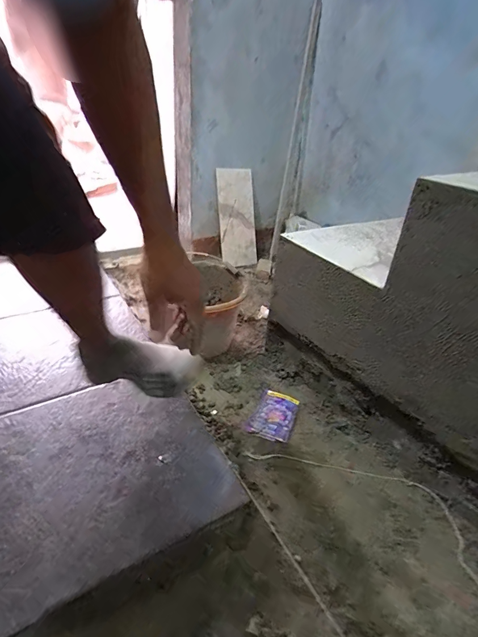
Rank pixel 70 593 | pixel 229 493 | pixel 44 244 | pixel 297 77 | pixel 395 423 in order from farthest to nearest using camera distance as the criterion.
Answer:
1. pixel 297 77
2. pixel 395 423
3. pixel 229 493
4. pixel 70 593
5. pixel 44 244

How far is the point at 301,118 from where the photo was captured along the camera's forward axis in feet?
5.129

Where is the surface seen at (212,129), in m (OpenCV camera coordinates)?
(-0.109, -0.763, 1.432)

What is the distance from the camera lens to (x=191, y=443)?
0.704 m

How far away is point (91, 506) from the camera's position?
0.578m

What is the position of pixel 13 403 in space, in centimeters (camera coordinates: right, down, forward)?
(-48.8, 18.4, 76.7)

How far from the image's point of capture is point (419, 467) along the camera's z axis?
0.695 metres

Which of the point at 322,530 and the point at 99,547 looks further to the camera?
the point at 322,530

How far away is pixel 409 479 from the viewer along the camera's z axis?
715 millimetres

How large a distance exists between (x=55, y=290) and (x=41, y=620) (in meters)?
0.474

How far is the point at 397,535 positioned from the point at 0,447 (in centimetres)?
73.6

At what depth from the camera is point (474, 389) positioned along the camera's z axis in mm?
557

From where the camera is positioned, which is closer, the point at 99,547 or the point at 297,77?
the point at 99,547

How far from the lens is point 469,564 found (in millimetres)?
595

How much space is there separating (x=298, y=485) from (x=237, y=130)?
1394mm

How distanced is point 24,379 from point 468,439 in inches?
35.69

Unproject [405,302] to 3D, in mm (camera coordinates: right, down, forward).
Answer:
(285, -27, 609)

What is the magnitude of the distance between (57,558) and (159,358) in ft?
1.060

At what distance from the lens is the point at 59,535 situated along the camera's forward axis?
1.769ft

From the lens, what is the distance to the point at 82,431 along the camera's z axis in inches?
27.81

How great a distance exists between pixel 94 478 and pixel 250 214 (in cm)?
123.8

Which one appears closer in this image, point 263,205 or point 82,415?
point 82,415

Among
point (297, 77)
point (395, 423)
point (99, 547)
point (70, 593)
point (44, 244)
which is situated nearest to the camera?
point (44, 244)
